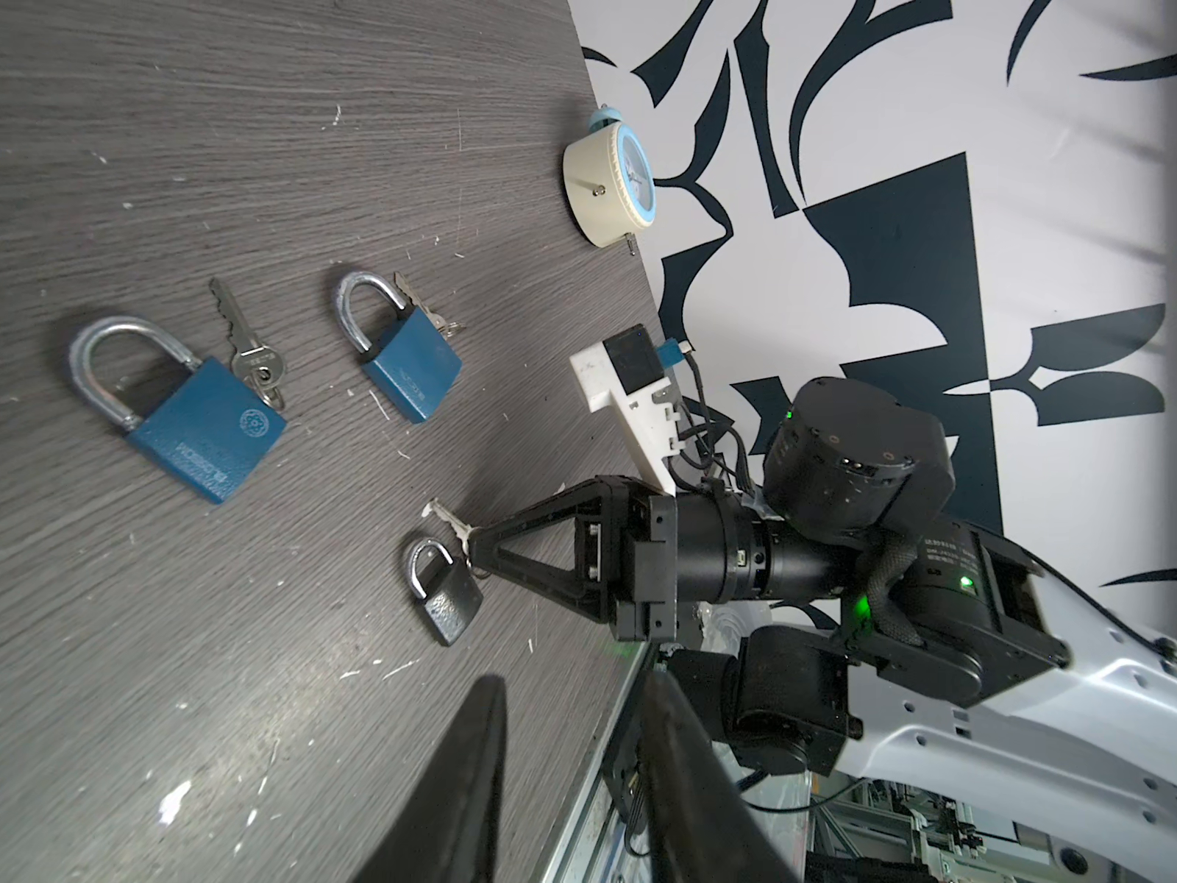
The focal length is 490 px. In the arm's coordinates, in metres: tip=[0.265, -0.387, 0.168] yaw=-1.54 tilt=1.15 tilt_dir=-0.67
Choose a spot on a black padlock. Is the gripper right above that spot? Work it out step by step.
Black padlock: pixel (450, 599)
Spot straight below the gripper: (215, 654)
Error right in the image: about 0.099 m
Error up in the image: about 0.017 m
Image right, in the arm's axes = (cos(yaw), sin(yaw)) = (cos(-1.54), sin(-1.54)) = (0.031, -1.000)
Image up, in the arm's axes = (-sin(yaw), cos(yaw)) = (1.000, 0.031)
Move = error right * image right + error up * image up = 0.099 * (0.031, -1.000) + 0.017 * (1.000, 0.031) = (0.020, -0.098) m
Target = tip + move = (0.265, -0.387) + (0.020, -0.098) = (0.285, -0.485) m
Length of the move = sqrt(0.020^2 + (-0.098)^2) = 0.100 m
Lined up (within 0.02 m)? 0.100 >= 0.02, so no
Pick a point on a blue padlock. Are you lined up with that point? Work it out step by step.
Blue padlock: pixel (210, 433)
Spot straight below the gripper: (215, 654)
Error right in the image: about -0.022 m
Error up in the image: about 0.070 m
Image right, in the arm's axes = (cos(yaw), sin(yaw)) = (cos(-1.54), sin(-1.54)) = (0.031, -1.000)
Image up, in the arm's axes = (-sin(yaw), cos(yaw)) = (1.000, 0.031)
Move = error right * image right + error up * image up = -0.022 * (0.031, -1.000) + 0.070 * (1.000, 0.031) = (0.069, 0.024) m
Target = tip + move = (0.265, -0.387) + (0.069, 0.024) = (0.334, -0.363) m
Length of the move = sqrt(0.069^2 + 0.024^2) = 0.073 m
Lined up (within 0.02 m)? 0.073 >= 0.02, so no
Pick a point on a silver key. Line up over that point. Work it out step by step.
Silver key: pixel (445, 326)
Spot straight below the gripper: (215, 654)
Error right in the image: about 0.082 m
Error up in the image: about 0.155 m
Image right, in the arm's axes = (cos(yaw), sin(yaw)) = (cos(-1.54), sin(-1.54)) = (0.031, -1.000)
Image up, in the arm's axes = (-sin(yaw), cos(yaw)) = (1.000, 0.031)
Move = error right * image right + error up * image up = 0.082 * (0.031, -1.000) + 0.155 * (1.000, 0.031) = (0.158, -0.077) m
Target = tip + move = (0.265, -0.387) + (0.158, -0.077) = (0.423, -0.464) m
Length of the move = sqrt(0.158^2 + (-0.077)^2) = 0.176 m
Already lined up (within 0.02 m)? 0.176 >= 0.02, so no
